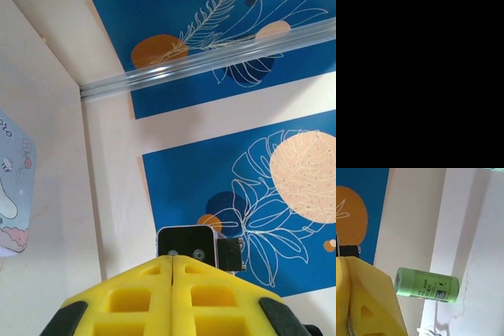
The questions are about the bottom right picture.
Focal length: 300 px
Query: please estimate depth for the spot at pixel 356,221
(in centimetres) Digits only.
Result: 72.6
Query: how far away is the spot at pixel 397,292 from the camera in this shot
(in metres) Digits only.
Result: 0.538
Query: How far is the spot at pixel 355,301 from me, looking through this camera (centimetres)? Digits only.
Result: 9.8
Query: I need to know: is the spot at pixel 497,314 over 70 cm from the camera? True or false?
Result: false
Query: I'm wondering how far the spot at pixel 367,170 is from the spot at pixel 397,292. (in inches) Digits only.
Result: 13.8
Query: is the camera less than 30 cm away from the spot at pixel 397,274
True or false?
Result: false
